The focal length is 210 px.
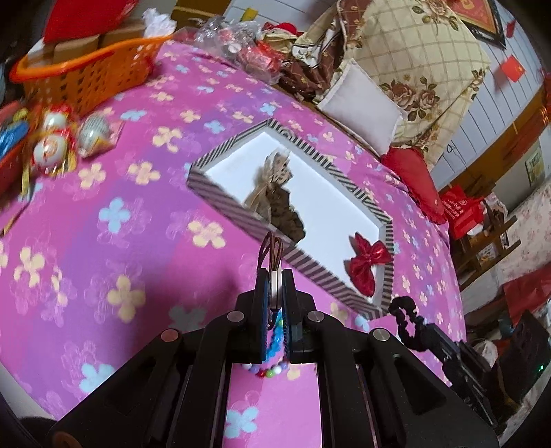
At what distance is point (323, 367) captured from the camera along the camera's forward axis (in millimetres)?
55

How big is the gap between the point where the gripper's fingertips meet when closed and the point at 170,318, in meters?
0.114

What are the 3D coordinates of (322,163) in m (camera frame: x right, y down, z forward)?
(0.098, -0.122, 0.396)

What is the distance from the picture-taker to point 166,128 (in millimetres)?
267

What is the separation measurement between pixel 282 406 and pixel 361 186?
1.630ft

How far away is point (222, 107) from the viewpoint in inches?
15.45

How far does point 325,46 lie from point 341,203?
0.780 meters

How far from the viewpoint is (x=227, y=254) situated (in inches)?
9.20

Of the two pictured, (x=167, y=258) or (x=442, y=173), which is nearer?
(x=167, y=258)

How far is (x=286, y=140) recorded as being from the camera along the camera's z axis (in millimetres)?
395

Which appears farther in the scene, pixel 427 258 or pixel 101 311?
pixel 427 258

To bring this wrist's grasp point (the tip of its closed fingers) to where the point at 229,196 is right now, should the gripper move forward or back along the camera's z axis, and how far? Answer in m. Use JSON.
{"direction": "forward", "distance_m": 0.099}

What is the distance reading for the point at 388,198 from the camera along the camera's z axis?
0.572 metres

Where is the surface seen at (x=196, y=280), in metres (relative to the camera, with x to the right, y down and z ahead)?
(-0.077, 0.055, 0.201)

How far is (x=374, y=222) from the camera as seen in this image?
0.424 metres

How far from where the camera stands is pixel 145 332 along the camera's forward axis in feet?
0.485

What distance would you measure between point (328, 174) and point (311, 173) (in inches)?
1.40

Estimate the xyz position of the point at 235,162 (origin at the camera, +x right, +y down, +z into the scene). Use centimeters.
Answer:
(-5.7, -9.7, 31.2)

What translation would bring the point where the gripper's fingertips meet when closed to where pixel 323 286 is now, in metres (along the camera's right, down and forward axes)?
(0.067, 0.045, 0.136)

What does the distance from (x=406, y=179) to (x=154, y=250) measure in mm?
918

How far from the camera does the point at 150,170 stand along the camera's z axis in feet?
0.774

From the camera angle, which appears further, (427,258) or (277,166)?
(427,258)

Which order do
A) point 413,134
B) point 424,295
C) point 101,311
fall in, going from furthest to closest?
point 413,134 > point 424,295 > point 101,311

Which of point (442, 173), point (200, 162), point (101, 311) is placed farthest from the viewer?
point (442, 173)

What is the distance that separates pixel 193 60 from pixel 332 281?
2.186 ft

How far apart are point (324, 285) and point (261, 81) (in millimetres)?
705

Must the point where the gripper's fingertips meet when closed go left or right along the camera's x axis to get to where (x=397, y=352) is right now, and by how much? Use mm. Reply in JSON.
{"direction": "right", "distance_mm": 42}
